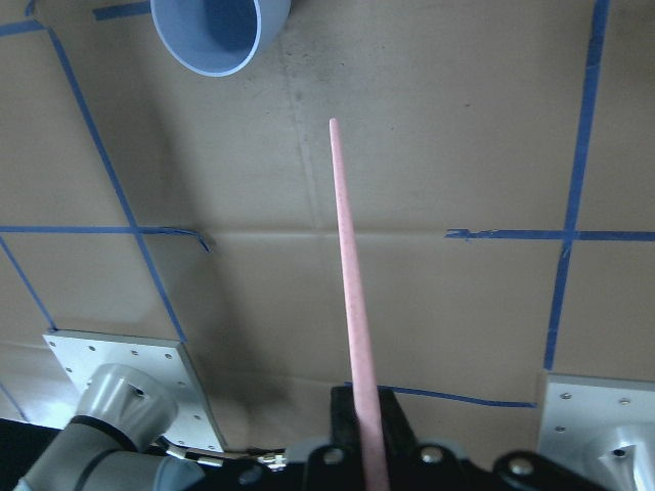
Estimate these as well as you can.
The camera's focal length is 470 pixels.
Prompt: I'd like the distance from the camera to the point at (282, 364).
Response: about 66 centimetres

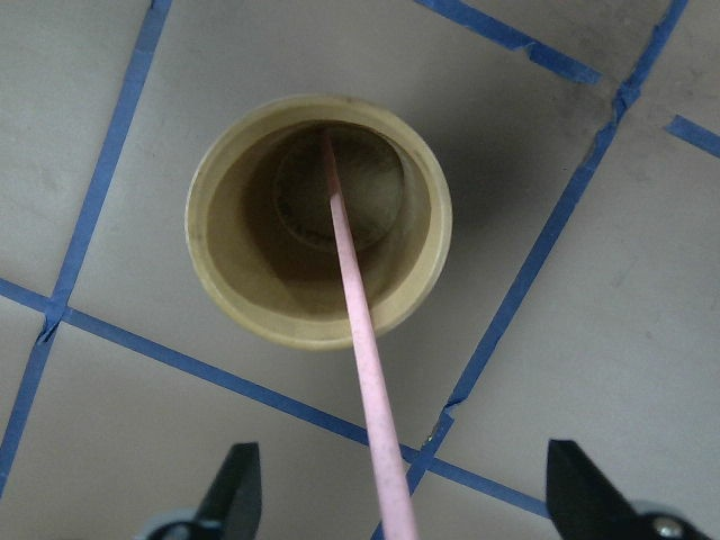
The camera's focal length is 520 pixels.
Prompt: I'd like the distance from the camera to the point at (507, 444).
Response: about 32 centimetres

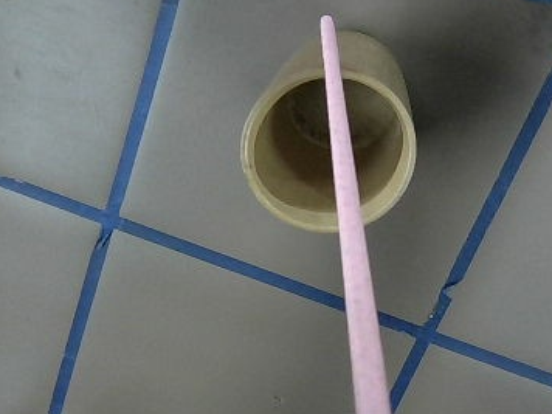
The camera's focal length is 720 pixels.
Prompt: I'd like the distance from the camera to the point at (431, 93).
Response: about 44 centimetres

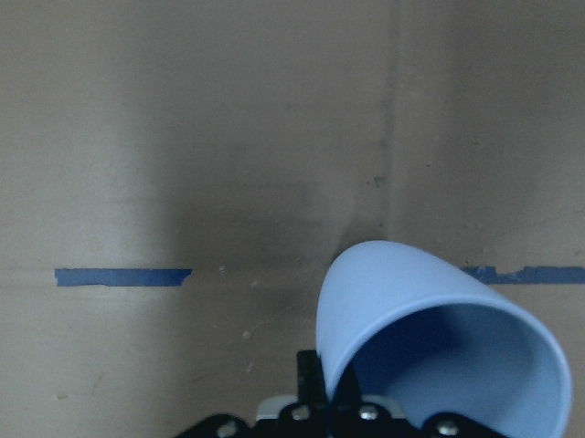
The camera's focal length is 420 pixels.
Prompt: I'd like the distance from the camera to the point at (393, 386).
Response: about 20 centimetres

